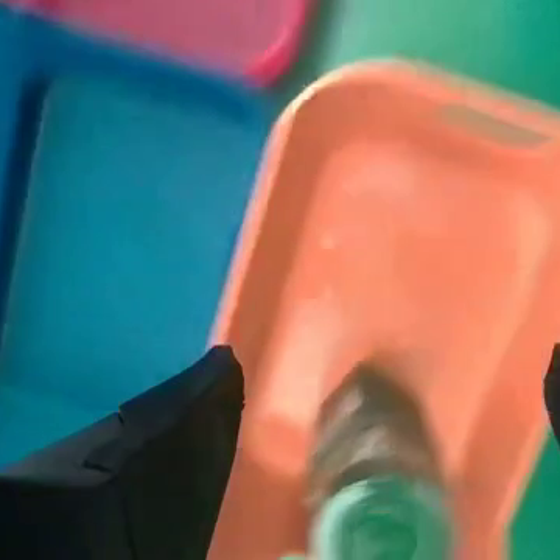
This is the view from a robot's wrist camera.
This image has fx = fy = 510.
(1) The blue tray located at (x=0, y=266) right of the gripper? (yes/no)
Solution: No.
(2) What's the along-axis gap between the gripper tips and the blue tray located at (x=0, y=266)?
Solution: 14.4 cm.
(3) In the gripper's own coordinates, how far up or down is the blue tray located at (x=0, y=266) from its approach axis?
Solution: Down: 2.2 cm.
